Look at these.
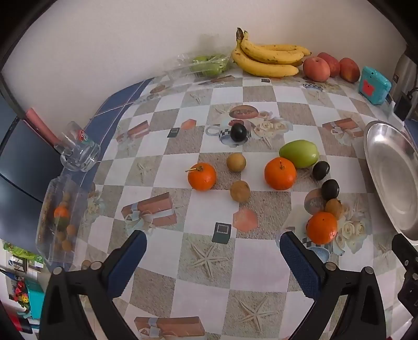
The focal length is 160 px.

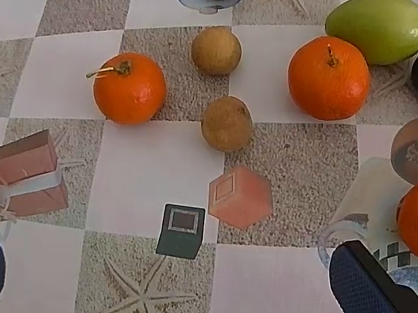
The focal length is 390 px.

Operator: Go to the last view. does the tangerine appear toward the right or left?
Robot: Right
